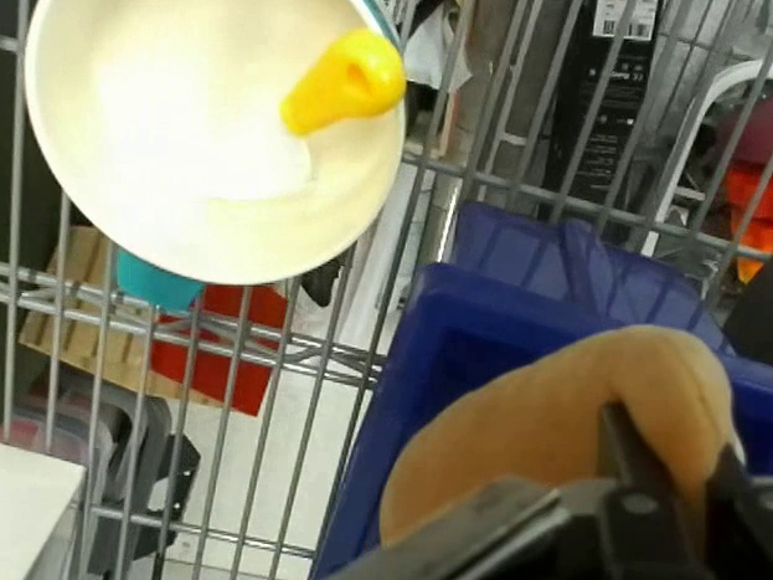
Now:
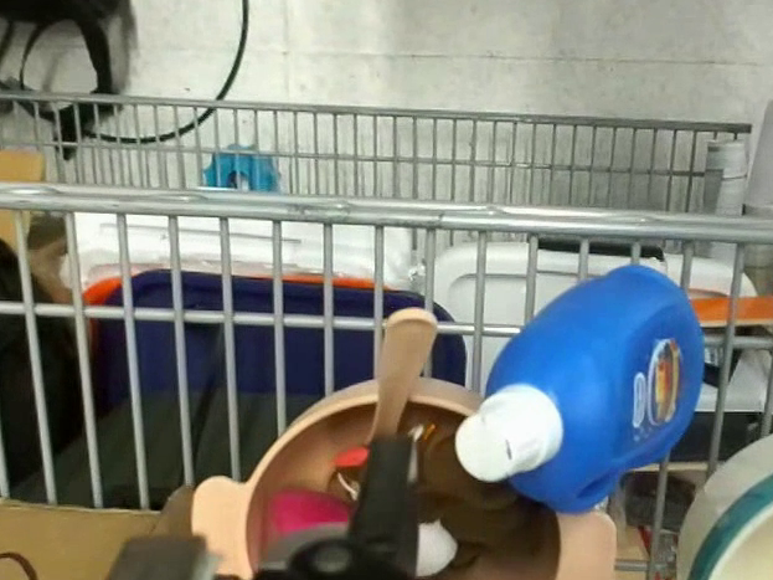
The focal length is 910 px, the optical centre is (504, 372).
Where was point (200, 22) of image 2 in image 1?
out of view
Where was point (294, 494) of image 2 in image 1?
out of view
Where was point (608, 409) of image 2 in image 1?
out of view
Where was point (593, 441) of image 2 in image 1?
out of view
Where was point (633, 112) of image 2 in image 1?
out of view
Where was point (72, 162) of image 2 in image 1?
out of view
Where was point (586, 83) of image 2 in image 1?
out of view
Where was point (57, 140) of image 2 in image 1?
out of view
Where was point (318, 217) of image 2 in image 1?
out of view
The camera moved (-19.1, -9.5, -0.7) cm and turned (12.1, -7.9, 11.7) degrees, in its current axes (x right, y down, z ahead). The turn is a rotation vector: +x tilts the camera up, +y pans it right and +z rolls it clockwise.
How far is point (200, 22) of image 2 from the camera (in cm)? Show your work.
In image 1: out of view, so can't triangulate
Depth ≈ 101.9 cm
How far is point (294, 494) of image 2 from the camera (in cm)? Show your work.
In image 1: out of view, so can't triangulate
Depth ≈ 34.7 cm
